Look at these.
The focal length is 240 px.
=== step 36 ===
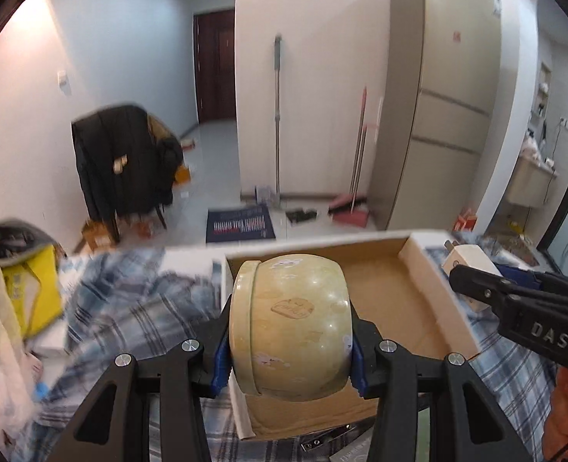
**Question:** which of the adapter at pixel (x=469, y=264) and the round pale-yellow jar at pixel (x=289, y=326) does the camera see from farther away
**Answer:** the adapter

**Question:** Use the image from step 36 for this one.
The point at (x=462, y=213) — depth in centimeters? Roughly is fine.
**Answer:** about 131 cm

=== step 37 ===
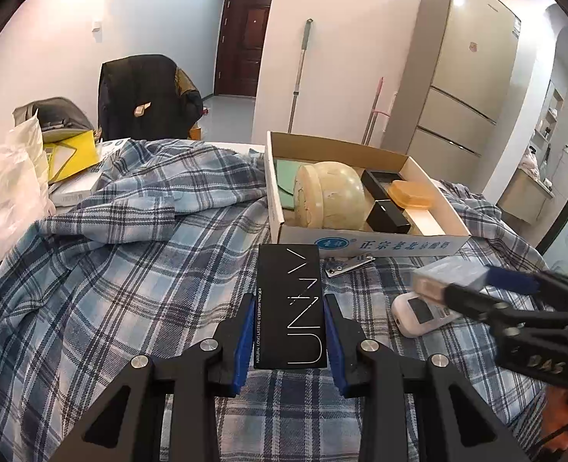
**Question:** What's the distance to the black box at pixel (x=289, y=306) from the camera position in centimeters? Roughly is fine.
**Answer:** about 11 cm

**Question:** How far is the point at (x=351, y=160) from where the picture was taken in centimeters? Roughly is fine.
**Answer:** about 34 cm

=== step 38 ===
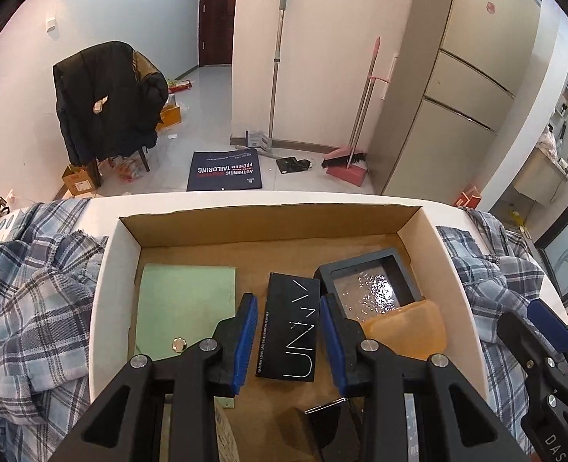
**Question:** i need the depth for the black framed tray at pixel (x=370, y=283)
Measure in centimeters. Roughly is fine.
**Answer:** about 16 cm

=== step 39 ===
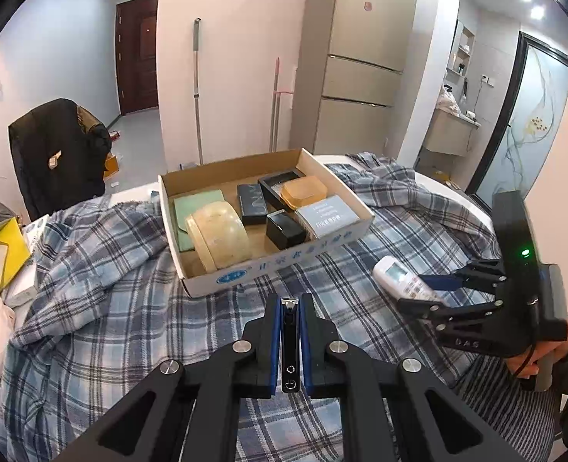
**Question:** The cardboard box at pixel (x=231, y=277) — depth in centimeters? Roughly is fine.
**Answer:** about 22 cm

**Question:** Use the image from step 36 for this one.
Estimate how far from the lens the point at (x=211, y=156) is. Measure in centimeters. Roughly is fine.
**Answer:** about 253 cm

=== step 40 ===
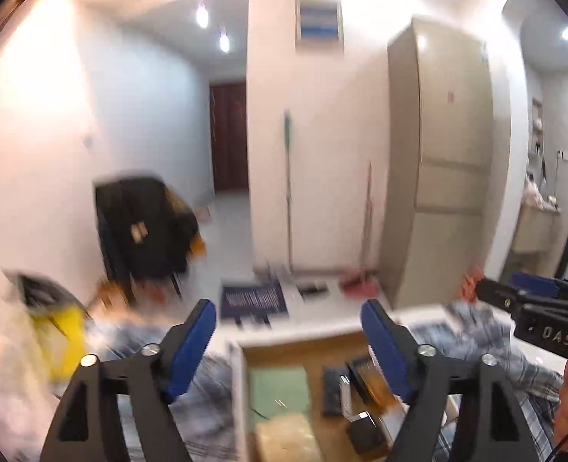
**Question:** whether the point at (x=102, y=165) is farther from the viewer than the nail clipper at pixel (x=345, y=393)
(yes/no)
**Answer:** yes

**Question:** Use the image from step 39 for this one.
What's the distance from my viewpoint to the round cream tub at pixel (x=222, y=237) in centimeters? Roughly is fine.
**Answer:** about 20 cm

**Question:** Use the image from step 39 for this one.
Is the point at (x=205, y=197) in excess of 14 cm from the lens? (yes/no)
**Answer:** yes

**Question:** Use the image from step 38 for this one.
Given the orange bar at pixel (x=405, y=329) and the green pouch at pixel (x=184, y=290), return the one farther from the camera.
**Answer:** the green pouch

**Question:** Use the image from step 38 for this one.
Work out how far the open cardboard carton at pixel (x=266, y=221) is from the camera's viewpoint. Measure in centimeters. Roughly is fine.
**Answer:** about 17 cm

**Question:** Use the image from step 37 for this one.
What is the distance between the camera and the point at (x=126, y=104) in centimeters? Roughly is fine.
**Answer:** about 96 cm

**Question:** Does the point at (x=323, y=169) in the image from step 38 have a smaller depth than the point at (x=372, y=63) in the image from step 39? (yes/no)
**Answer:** no

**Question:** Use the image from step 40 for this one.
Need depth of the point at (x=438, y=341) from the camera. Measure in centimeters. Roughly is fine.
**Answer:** about 29 cm

